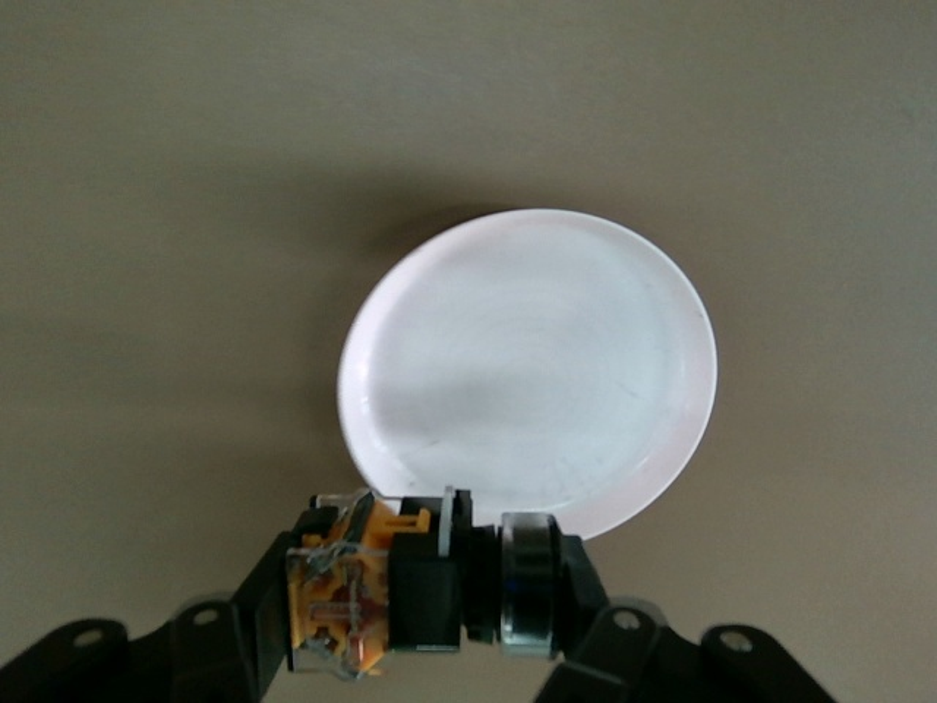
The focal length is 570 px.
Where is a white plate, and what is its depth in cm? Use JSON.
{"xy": [529, 362], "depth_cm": 28.9}
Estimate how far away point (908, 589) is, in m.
0.37
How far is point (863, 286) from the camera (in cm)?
28.6
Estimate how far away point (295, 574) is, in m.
0.13
